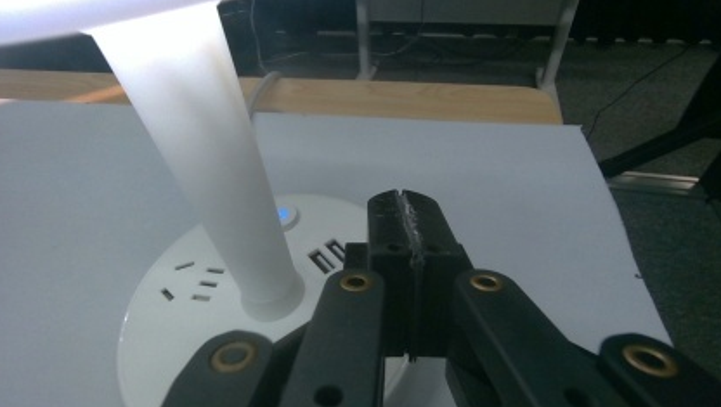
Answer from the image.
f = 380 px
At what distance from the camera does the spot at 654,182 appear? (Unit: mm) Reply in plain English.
The depth is 1123 mm.
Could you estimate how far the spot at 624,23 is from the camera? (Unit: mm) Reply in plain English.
Its depth is about 1743 mm.
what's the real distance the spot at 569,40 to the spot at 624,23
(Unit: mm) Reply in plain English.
~236 mm
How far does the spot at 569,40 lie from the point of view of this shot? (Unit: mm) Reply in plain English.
Roughly 1908 mm.
